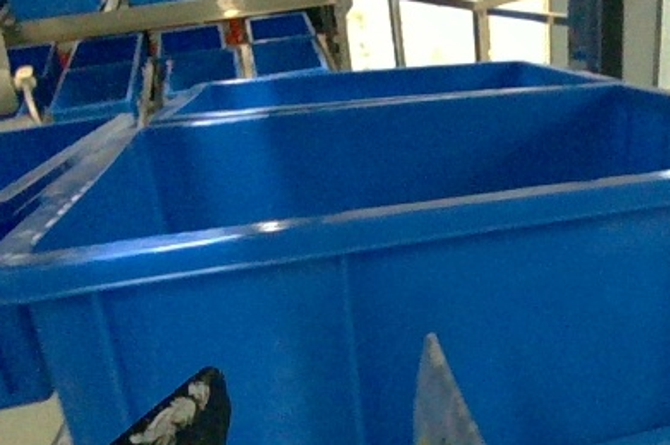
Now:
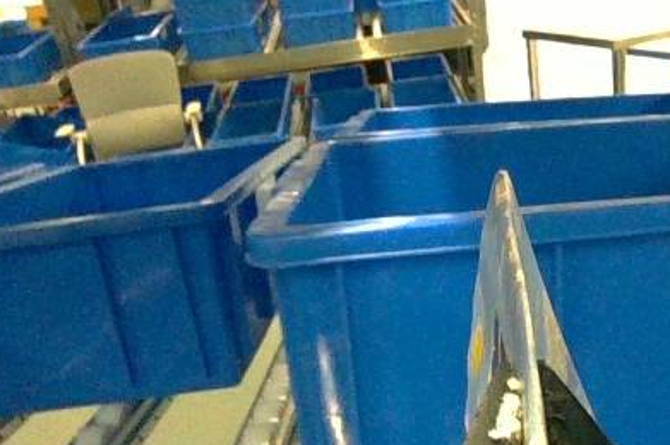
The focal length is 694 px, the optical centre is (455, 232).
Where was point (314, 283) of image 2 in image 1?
[71, 313]
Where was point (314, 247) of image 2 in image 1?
[63, 277]
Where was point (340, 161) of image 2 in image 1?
[150, 149]
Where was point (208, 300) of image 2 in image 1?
[6, 309]
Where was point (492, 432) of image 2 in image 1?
on the gripper
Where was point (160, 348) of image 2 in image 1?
out of view
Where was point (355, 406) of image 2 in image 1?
hidden
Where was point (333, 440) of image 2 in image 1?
out of view
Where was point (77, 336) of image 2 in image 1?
out of view
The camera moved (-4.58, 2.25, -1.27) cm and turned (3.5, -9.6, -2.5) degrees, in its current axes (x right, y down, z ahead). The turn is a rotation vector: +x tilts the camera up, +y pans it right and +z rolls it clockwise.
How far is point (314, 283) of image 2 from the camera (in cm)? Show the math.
In image 1: (71, 313)
Lens distortion: small
With the camera's turn undone = (71, 313) rotated by (-3.5, 9.6, 2.5) degrees = (205, 335)
Parallax in x = 205 - 314 = -109 px
Pixels from centre = 205 - 455 = -250 px
Depth = (focal length * move right - pixels from centre * move ahead) / parallax = (694 * (-4.58) - (-250) * (-1.27)) / (-109) = (-3178.52 - 317.5) / (-109) = -3496.02 / (-109) = 32.1 cm
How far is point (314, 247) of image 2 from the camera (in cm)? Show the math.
In image 1: (63, 277)
Lens distortion: small
With the camera's turn undone = (63, 277) rotated by (-3.5, 9.6, 2.5) degrees = (201, 301)
Parallax in x = 201 - 314 = -113 px
Pixels from centre = 201 - 455 = -254 px
Depth = (focal length * move right - pixels from centre * move ahead) / parallax = (694 * (-4.58) - (-254) * (-1.27)) / (-113) = (-3178.52 - 322.58) / (-113) = -3501.1 / (-113) = 31.0 cm
